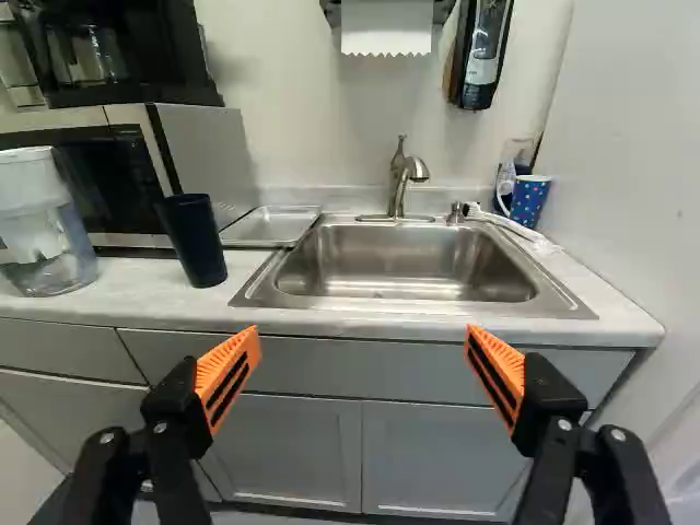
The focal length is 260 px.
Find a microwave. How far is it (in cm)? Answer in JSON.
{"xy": [123, 155], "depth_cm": 48.0}
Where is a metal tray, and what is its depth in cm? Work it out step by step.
Pixel: (270, 226)
Edge pixels: (229, 226), (310, 226)
Apparent size = 310 − 229 = 81 px
Real size ≈ 21.7 cm
Depth = focal length × real size / apparent size = 260 × 21.7 / 81 = 69.7 cm
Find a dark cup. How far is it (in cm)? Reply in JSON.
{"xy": [186, 213], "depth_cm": 41.1}
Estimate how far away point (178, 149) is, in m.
0.495
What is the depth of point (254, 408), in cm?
51.6
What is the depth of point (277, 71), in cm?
72.1
